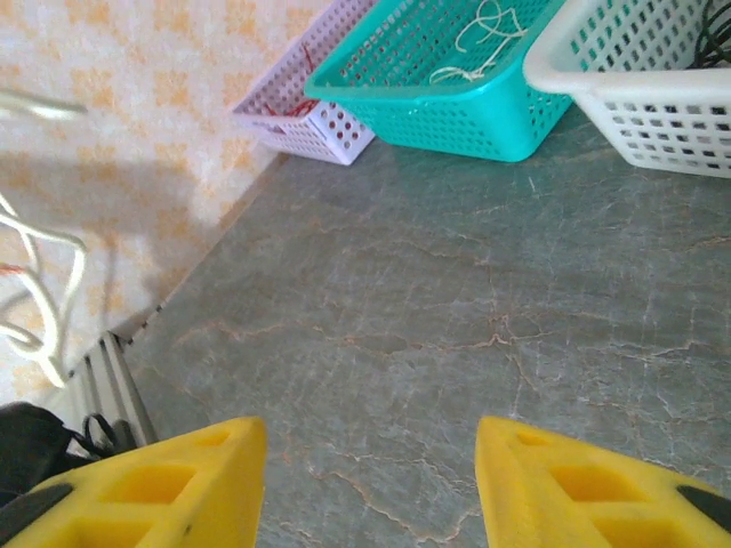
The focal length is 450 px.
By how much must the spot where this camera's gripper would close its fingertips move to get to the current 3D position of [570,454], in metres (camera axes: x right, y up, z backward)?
(0.032, 0.005, 0.021)

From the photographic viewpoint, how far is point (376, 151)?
0.518m

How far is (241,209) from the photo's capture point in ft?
2.356

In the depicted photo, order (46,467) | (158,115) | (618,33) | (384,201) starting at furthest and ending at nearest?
(158,115), (384,201), (46,467), (618,33)

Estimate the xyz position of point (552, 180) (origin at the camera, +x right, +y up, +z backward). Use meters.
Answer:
(0.141, 0.069, -0.344)

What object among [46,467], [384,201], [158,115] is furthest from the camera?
[158,115]

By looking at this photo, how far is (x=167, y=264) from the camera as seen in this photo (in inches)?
26.59

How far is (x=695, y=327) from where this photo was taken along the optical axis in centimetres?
23.2

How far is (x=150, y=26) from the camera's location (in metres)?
0.573

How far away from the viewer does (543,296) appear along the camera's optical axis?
292mm

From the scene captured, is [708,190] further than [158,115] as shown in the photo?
No

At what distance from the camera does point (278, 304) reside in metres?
0.451

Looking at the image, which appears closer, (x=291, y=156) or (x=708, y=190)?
(x=708, y=190)

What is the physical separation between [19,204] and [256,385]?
1.341 feet

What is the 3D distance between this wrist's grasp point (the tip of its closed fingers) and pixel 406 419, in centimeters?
21.3

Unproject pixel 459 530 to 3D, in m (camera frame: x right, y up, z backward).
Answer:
(0.048, -0.140, -0.239)

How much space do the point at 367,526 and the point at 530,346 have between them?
0.148 m

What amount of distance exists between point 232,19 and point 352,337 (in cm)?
51.7

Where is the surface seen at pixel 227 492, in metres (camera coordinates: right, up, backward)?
(-0.023, -0.036, -0.071)

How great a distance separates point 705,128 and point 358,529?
0.295m

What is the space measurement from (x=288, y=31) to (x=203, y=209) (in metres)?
0.301

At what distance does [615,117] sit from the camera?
255mm

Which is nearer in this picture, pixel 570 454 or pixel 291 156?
pixel 570 454

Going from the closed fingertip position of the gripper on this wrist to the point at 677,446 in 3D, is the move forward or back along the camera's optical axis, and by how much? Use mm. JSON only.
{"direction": "forward", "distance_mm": 114}

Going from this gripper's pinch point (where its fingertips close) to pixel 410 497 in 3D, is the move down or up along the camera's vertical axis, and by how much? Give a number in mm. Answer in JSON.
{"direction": "down", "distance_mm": 100}

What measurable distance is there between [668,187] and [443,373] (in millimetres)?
190

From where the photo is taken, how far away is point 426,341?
0.323 m
